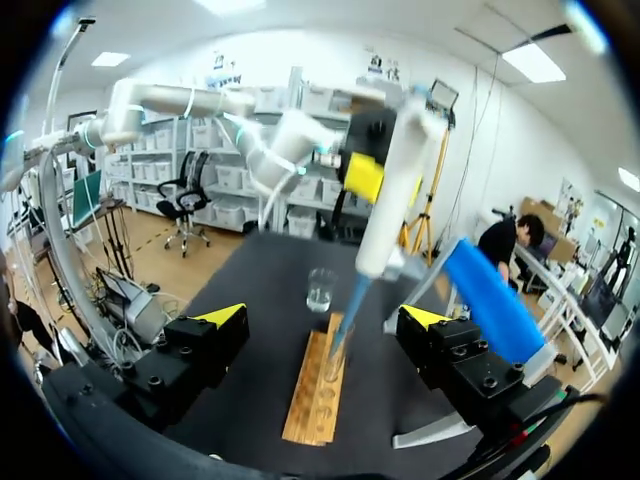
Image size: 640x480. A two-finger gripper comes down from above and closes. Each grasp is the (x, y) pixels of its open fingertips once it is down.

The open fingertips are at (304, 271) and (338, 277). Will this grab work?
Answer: No

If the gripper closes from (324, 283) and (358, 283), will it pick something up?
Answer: No

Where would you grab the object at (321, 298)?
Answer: [[303, 285], [338, 291]]

